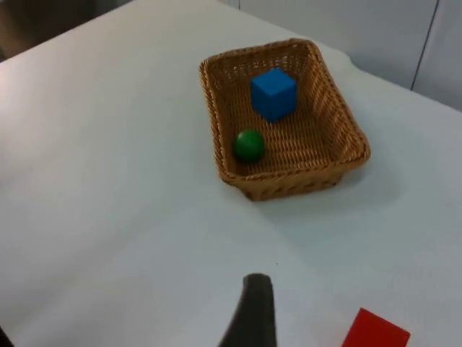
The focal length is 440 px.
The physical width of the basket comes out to 18.8 cm.
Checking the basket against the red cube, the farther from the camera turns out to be the basket.
